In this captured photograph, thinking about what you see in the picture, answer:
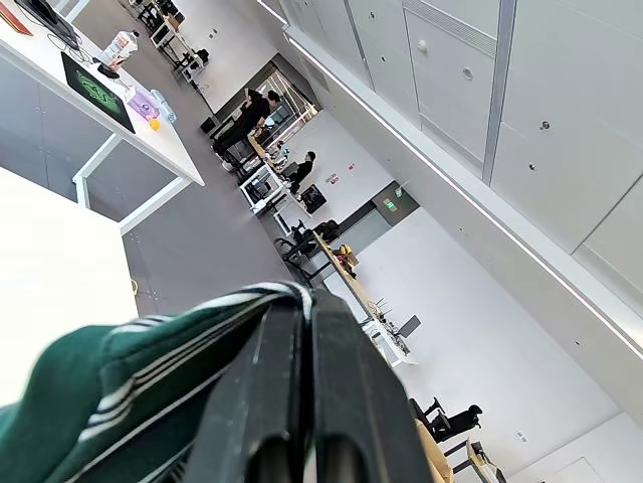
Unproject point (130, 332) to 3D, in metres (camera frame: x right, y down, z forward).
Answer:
(-0.041, 0.015, 0.066)

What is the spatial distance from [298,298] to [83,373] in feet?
0.172

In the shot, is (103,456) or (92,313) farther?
(92,313)

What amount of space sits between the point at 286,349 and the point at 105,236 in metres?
0.710

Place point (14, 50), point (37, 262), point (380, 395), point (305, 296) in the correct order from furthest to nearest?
point (14, 50) → point (37, 262) → point (305, 296) → point (380, 395)

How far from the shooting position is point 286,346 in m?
0.067

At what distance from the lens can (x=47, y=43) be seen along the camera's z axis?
2.940ft

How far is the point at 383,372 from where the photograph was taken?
0.198 feet

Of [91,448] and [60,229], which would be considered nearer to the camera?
[91,448]

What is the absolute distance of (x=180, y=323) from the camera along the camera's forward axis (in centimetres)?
6.9

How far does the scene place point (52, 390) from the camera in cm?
6.7

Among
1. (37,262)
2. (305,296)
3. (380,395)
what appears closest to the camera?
(380,395)

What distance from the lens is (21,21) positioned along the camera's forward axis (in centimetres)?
83.5

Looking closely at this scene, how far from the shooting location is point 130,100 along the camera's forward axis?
1.219 meters

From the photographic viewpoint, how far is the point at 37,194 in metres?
0.548

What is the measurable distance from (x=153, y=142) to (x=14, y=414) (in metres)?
1.368

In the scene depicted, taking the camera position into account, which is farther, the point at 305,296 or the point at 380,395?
the point at 305,296

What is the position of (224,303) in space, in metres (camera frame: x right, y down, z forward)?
(-0.023, 0.010, 0.075)

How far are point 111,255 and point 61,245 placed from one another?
86mm

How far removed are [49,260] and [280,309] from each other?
0.594 metres

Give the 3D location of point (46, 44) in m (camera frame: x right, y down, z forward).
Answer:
(-0.819, -0.648, 0.886)

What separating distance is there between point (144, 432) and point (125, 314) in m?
0.573

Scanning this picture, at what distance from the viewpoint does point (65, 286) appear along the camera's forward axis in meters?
0.487
